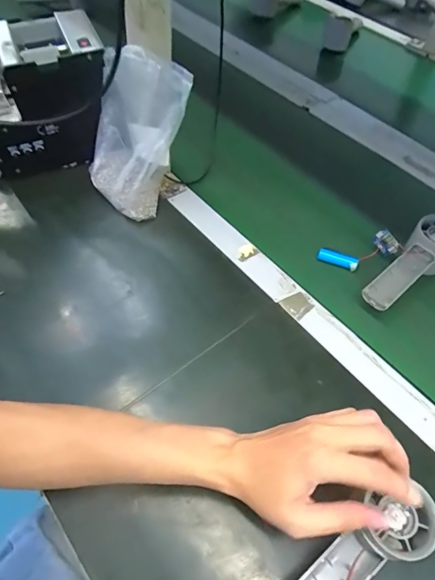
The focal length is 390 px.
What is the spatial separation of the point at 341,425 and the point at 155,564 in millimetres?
193

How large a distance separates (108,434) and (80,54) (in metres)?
0.430

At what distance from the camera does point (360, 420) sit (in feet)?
0.928

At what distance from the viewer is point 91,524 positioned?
0.319m

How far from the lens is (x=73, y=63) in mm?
477

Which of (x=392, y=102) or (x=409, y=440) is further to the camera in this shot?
(x=392, y=102)

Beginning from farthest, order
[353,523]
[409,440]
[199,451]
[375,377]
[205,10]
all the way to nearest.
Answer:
[205,10]
[375,377]
[409,440]
[199,451]
[353,523]

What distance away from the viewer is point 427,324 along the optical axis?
0.452m

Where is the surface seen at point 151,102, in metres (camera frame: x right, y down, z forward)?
(-0.076, -0.216, 0.459)

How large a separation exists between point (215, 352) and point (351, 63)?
2.597ft

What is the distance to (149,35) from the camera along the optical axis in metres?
0.443

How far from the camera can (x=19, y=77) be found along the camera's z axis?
468mm

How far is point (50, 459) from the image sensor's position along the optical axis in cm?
30.6

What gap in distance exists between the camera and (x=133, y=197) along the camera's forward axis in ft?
1.665

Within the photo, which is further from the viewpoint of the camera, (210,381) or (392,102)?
(392,102)

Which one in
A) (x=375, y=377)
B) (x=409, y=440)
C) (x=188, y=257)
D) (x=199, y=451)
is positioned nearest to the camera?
(x=199, y=451)

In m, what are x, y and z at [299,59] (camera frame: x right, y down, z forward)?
(0.219, -0.615, 1.060)

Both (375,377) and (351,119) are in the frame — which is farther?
(351,119)

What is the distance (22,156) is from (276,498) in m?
0.517

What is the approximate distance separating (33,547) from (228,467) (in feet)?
1.120

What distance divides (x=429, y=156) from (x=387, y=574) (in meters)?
0.614

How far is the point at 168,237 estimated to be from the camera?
50.5 cm

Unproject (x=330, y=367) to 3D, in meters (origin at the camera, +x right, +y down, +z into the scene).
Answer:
(0.120, 0.083, 0.404)
